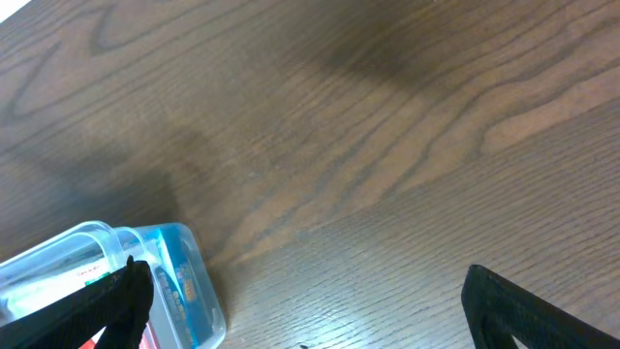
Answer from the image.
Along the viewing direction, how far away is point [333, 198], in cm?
around 25.5 cm
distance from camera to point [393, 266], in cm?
around 24.3 cm
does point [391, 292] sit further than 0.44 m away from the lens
no
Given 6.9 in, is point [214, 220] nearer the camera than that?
no
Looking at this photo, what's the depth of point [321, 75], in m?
around 0.260 m
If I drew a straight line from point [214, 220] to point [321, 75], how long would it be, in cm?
around 15.6 cm
